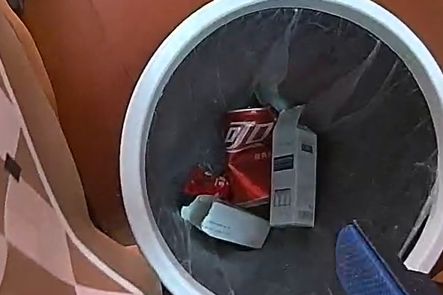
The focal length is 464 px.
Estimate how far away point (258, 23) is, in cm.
34.3
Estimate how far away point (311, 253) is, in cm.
41.4
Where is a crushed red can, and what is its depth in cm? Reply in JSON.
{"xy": [246, 143], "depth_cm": 50.8}
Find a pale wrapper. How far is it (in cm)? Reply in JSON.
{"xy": [229, 222], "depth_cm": 46.1}
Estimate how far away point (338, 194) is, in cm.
43.9
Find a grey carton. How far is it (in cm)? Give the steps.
Position in the image: (293, 177)
Edges: (292, 227), (296, 105)
Span in pixels = √((296 - 292)² + (227 - 105)²) = 122 px
True span ≈ 13.2 cm
Distance = focal length × true span / span in pixels = 464 × 13.2 / 122 = 50.2 cm
